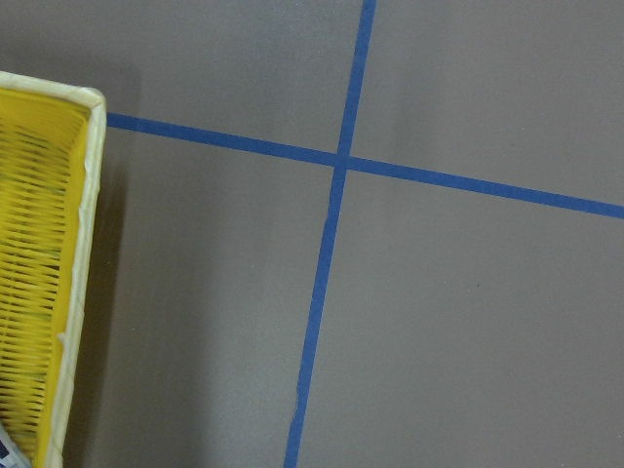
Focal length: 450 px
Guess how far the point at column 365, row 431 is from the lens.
It's 36.2 centimetres away.
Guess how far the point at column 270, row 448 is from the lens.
It's 35.4 centimetres away.
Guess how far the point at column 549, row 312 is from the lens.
It's 37.7 centimetres away.
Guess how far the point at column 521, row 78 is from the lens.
It's 36.9 centimetres away.
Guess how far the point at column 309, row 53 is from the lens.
It's 35.0 centimetres away.
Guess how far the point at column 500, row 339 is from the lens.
It's 37.3 centimetres away.
